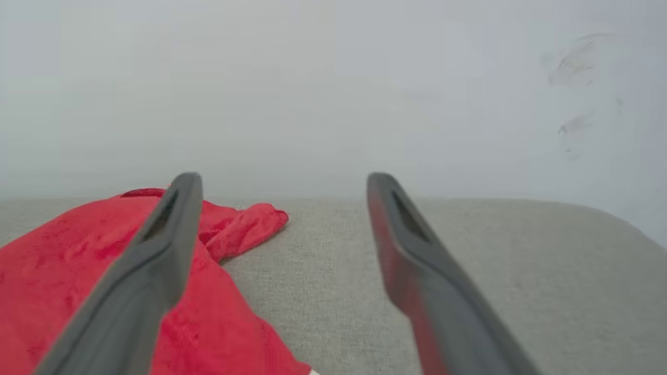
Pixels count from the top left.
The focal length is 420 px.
camera range to the spot at (x=477, y=372)	0.069 m.
real distance the spot at (x=475, y=225) to the spot at (x=355, y=326)	0.189 m.
the spot at (x=475, y=225) camera depth	0.436 m.
the spot at (x=185, y=8) to the spot at (x=477, y=372) dist	0.565 m.
farthest of the spot at (x=56, y=132) and the spot at (x=664, y=345)	The spot at (x=56, y=132).
depth reading for the spot at (x=355, y=326)	0.309 m.
the spot at (x=56, y=132) ↔ the spot at (x=191, y=346) distance	0.514 m.
